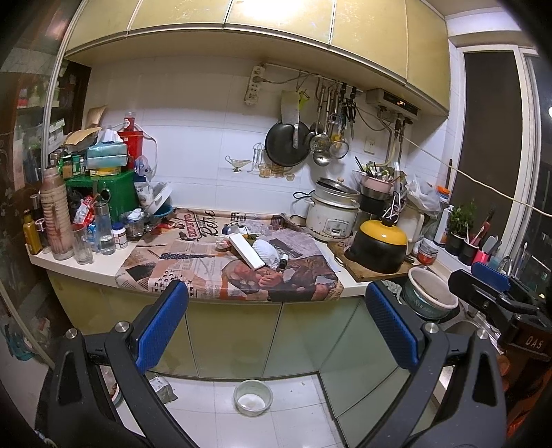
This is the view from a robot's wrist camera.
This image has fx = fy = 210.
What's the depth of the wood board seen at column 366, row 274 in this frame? 29.1 inches
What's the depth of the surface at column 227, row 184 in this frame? 40.7 inches
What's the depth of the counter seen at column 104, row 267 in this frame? 20.5 inches
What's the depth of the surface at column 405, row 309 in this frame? 3.0 inches
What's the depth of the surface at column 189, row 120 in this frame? 34.1 inches
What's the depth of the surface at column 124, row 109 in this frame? 29.5 inches
